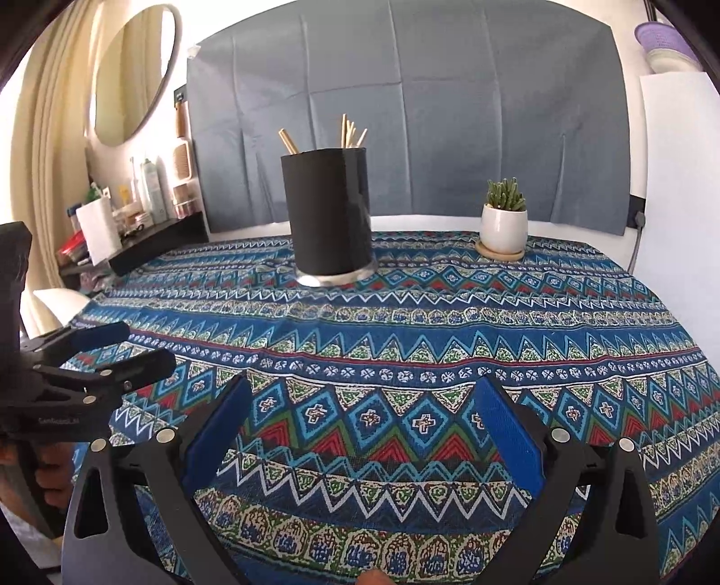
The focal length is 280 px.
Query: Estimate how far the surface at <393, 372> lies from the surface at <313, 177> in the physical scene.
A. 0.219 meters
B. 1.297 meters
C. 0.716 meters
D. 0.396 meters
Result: A
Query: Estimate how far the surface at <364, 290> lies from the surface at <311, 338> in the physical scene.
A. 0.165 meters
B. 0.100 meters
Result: B
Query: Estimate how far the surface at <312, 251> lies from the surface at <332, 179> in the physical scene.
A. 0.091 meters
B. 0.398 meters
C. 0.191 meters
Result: A
